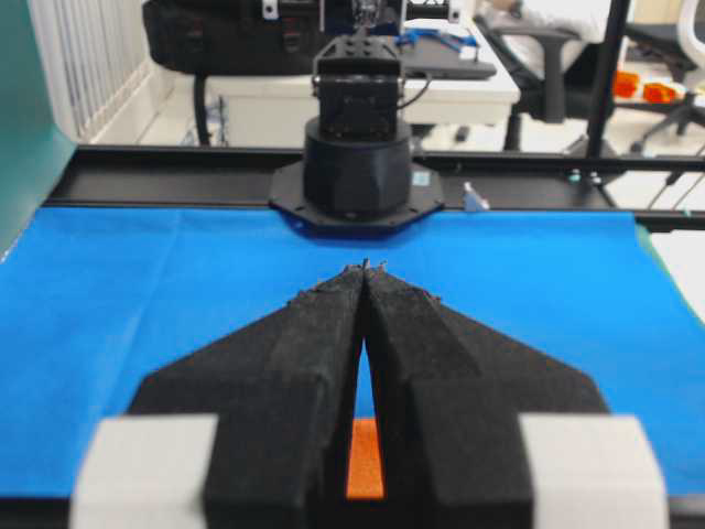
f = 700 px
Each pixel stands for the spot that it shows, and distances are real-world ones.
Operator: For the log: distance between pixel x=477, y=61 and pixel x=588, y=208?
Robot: 800 mm
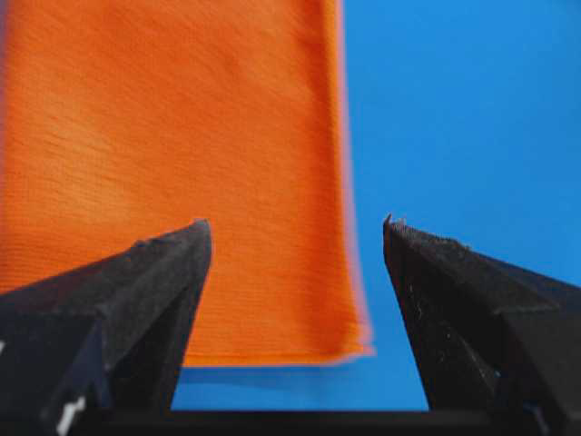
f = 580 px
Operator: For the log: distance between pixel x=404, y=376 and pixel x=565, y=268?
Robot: 107 mm
